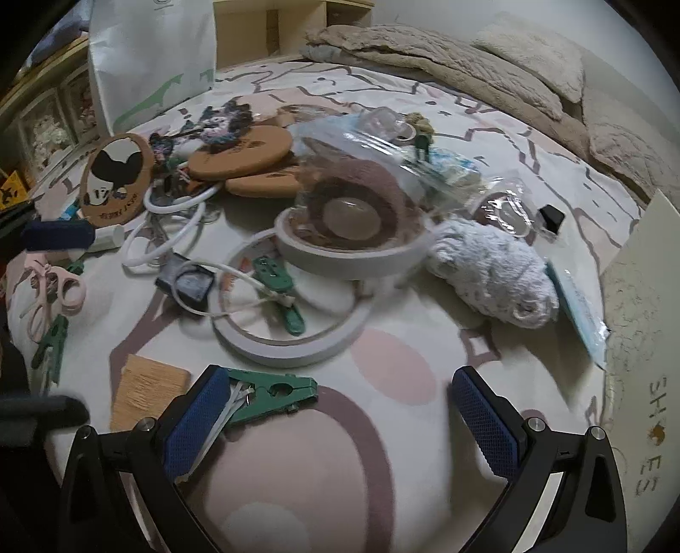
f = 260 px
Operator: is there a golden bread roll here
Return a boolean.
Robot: false
Operator: From the camera, how far is the white tape roll at <353, 257> in m? Roughly is fine. If it isn't there, say "n/a".
Robot: 0.11 m
